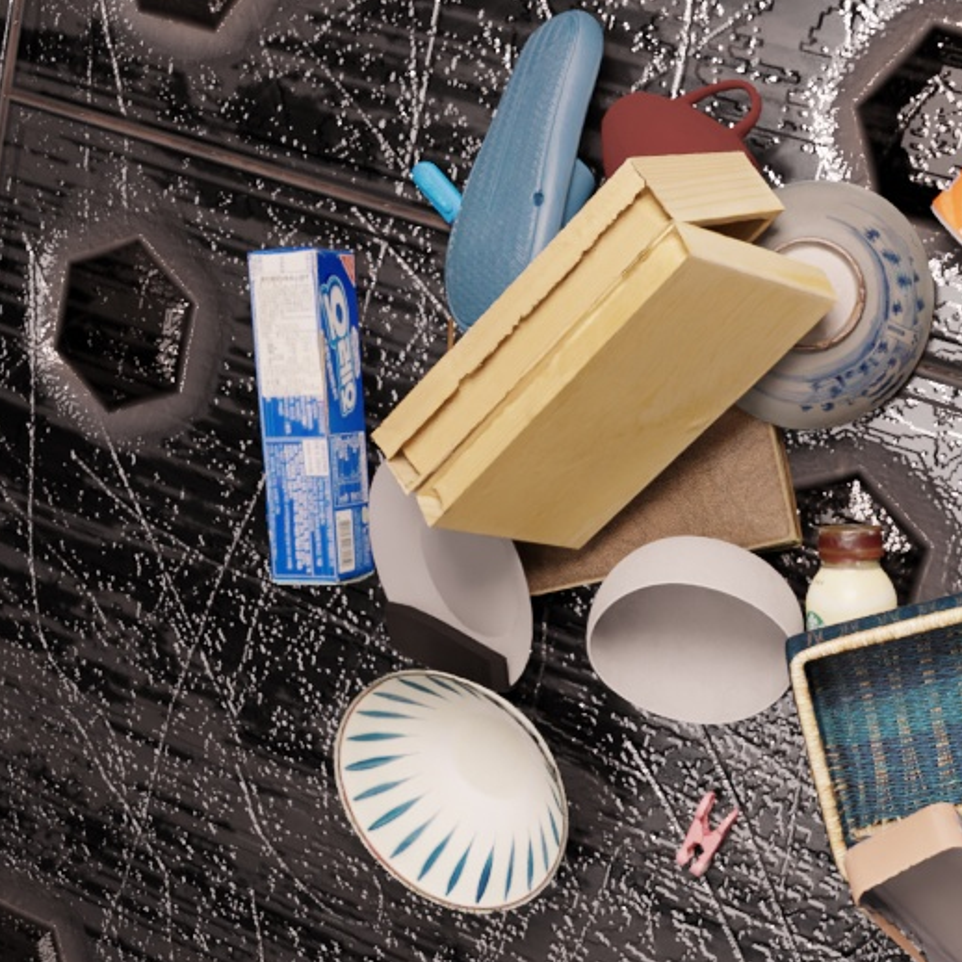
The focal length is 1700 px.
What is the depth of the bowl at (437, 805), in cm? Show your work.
Edges: (451, 674), (451, 908)
True size ≈ 15.8 cm
Size in the image = 908 − 674 = 234 px
Depth = focal length × true size / size in the image = 1700 × 15.8 / 234 = 114.8 cm
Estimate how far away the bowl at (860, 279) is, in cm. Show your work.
Edges: (835, 181), (835, 427)
True size ≈ 14.6 cm
Size in the image = 427 − 181 = 246 px
Depth = focal length × true size / size in the image = 1700 × 14.6 / 246 = 100.9 cm
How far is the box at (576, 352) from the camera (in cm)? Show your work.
Edges: (432, 525), (772, 188)
True size ≈ 27.5 cm
Size in the image = √((772 − 432)² + (525 − 188)²) = 479 px
Depth = focal length × true size / size in the image = 1700 × 27.5 / 479 = 97.6 cm
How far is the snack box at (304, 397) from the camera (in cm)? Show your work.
Edges: (300, 248), (321, 584)
True size ≈ 23.0 cm
Size in the image = √((321 − 300)² + (584 − 248)²) = 337 px
Depth = focal length × true size / size in the image = 1700 × 23.0 / 337 = 116.0 cm
